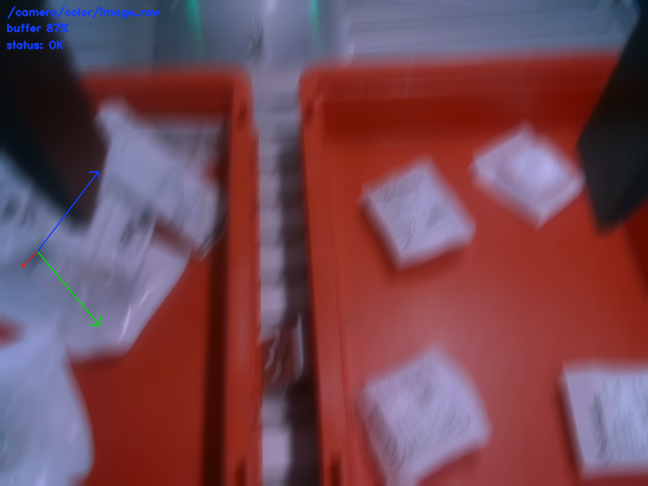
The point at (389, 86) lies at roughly 21.7 inches from the camera.
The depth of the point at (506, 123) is 23.3 inches.
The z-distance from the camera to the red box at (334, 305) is 16.6 inches.
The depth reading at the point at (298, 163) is 22.9 inches.
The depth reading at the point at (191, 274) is 20.3 inches.
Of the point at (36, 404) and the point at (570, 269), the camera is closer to the point at (36, 404).
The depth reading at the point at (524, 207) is 21.6 inches.
